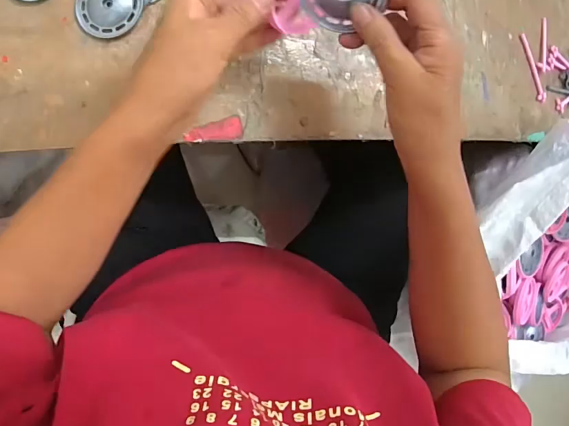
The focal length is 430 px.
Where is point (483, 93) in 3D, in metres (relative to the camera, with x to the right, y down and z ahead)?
(0.230, -0.123, 0.423)

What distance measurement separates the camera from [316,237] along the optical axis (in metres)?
0.673

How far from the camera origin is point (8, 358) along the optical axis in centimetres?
20.3

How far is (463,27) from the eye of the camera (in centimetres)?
41.3

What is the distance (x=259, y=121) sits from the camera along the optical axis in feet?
1.147

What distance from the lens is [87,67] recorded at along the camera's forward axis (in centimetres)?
30.1

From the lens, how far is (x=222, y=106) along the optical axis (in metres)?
0.338

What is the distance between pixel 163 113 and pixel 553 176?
370mm

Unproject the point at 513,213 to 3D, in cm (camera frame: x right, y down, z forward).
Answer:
(23.0, 0.4, 37.6)

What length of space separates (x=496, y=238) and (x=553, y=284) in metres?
0.307

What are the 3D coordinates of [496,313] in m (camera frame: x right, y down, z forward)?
(0.174, 0.080, 0.302)

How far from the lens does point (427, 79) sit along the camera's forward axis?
242mm

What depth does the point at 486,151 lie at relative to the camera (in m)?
0.558

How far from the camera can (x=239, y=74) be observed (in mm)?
341
